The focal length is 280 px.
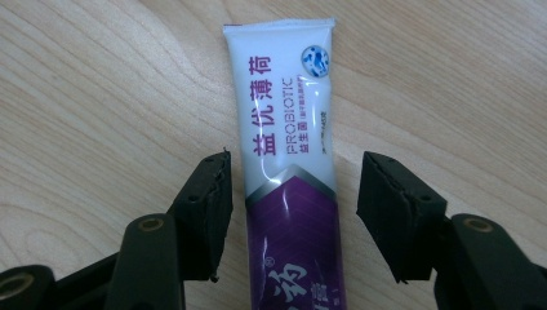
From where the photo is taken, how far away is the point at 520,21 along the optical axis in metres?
0.126

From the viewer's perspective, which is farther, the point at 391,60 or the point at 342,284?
the point at 391,60

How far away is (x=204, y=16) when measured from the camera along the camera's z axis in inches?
4.82

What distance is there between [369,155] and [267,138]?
0.115ft

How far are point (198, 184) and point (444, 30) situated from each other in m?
0.127

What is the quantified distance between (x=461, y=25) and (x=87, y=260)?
0.190 metres

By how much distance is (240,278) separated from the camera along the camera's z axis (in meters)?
0.114

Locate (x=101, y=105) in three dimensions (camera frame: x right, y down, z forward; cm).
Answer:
(-7.3, -2.1, 11.8)

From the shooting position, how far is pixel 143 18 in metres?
0.122

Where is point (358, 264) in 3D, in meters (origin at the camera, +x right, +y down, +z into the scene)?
(0.035, 0.045, 0.116)

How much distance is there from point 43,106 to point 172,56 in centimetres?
5.8

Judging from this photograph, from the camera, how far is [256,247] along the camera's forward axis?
0.098 m

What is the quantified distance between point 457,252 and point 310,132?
0.189 ft

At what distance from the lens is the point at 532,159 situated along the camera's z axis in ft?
0.400

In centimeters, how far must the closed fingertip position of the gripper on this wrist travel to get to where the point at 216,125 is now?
3.8

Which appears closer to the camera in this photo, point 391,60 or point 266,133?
point 266,133

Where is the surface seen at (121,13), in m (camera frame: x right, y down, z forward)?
(-0.066, -0.062, 0.122)

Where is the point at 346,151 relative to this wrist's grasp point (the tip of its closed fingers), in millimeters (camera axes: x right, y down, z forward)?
(23, -8, 7)

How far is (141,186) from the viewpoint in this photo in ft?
0.381

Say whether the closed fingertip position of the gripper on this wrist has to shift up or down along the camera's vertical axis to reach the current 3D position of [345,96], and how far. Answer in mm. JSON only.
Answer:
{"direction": "up", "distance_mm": 32}

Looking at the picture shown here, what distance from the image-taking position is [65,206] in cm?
11.5

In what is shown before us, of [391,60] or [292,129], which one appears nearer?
[292,129]

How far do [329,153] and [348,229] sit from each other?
0.115 feet

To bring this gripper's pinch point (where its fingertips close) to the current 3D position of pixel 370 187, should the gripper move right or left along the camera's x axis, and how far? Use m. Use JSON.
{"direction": "right", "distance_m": 0.022}

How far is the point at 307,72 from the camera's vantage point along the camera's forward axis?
4.16 inches
